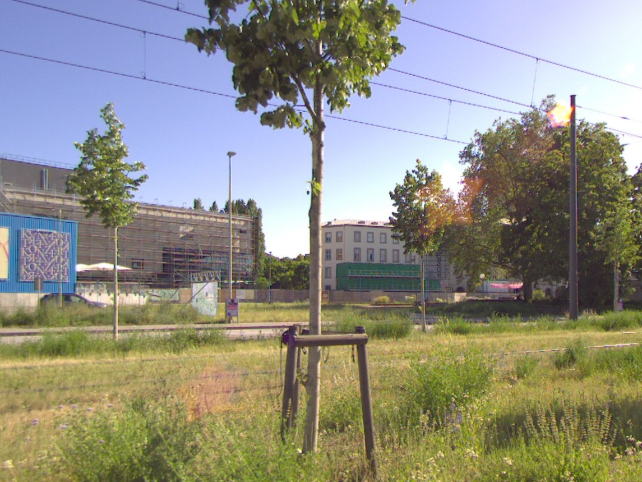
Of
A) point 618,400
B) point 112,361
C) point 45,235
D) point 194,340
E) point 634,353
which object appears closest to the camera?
point 618,400

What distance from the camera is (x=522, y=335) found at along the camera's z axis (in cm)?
1537

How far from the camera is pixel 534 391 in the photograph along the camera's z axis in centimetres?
715

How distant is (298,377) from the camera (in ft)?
28.5

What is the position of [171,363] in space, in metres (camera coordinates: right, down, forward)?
(-2.65, 2.11, 9.92)

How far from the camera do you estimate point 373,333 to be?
15.9 m

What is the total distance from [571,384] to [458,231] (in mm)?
62395

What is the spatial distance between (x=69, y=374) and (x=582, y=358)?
8522 mm

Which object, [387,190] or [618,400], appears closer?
[618,400]

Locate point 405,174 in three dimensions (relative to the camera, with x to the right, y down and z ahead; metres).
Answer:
(3.14, -2.32, 20.22)

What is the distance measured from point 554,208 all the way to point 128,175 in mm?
34649

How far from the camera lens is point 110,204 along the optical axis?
14862mm

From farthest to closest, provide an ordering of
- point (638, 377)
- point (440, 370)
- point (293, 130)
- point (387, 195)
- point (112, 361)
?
point (387, 195) > point (112, 361) > point (638, 377) > point (440, 370) > point (293, 130)

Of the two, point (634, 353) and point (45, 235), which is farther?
point (45, 235)

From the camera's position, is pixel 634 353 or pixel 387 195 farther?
pixel 387 195

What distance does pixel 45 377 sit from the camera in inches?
345

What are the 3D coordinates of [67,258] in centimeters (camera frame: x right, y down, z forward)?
(-2402, 171, 5432)

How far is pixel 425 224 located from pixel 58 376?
13.4 m

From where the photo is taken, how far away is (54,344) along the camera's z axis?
489 inches

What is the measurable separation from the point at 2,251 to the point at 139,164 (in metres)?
41.4

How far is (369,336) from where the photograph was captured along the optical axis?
49.3 feet

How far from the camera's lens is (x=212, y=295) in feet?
108

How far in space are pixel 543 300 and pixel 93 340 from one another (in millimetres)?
43568
